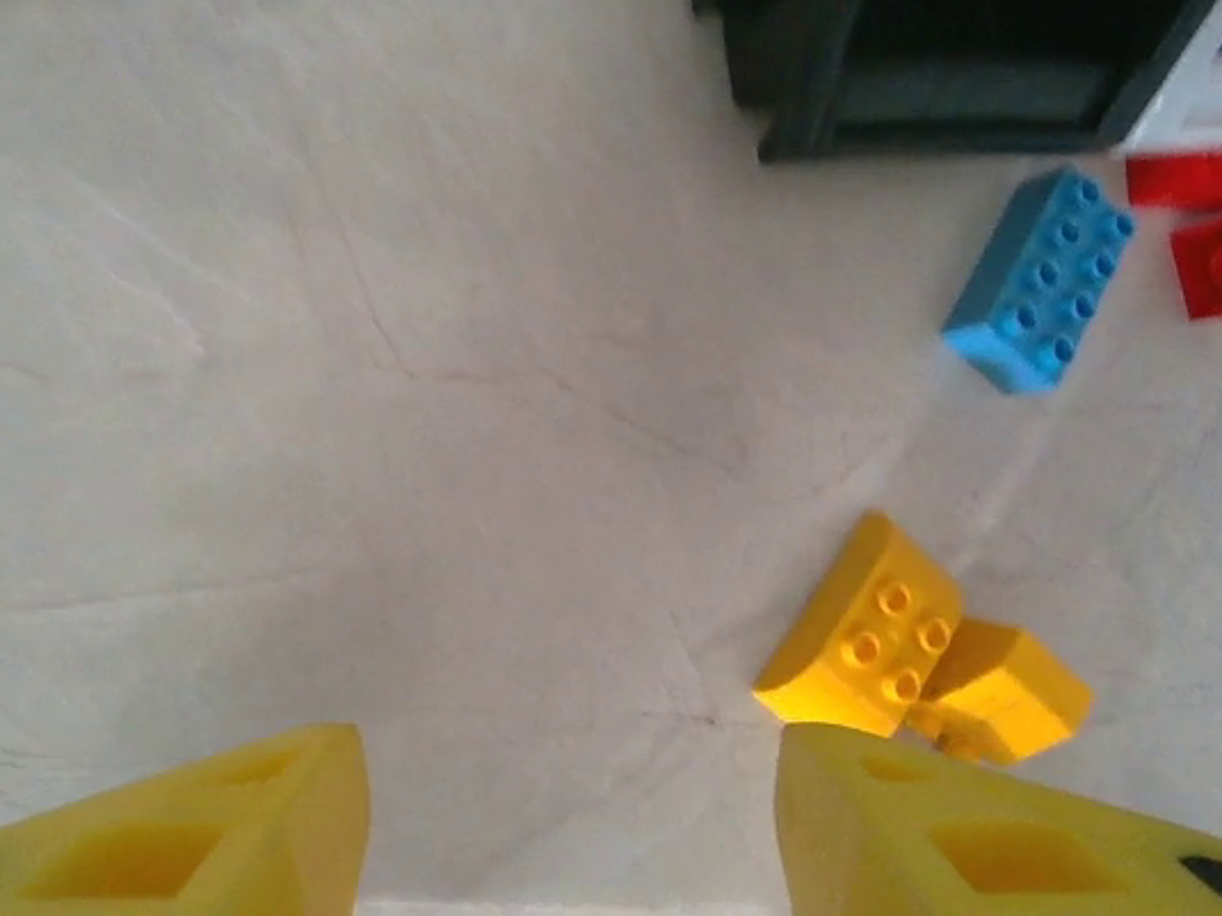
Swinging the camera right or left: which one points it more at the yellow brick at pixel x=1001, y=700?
right
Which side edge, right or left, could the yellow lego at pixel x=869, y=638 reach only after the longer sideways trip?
left
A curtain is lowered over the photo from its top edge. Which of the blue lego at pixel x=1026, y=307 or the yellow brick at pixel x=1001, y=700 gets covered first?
the blue lego
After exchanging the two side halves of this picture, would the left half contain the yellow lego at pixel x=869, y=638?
yes
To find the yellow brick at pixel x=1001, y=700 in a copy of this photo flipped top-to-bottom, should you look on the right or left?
right
